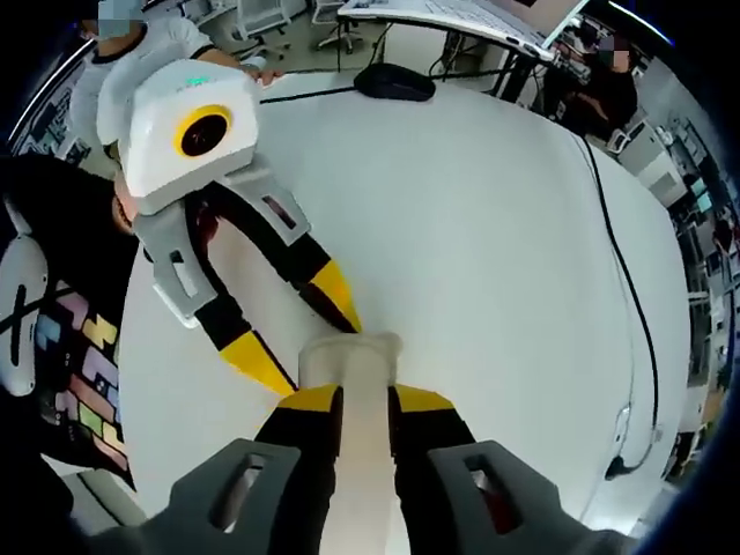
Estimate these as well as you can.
- Where along the depth axis is the white table near column 486, row 231, counting from the camera?
- around 7.3 inches
- distance from the spot at column 483, row 130 to the white cutlery case near column 350, row 399?
- around 11.9 inches
- Camera distance of the spot at column 437, row 213?
- around 7.4 inches
- i need the depth for the white cutlery case near column 350, row 399
- around 5.3 inches
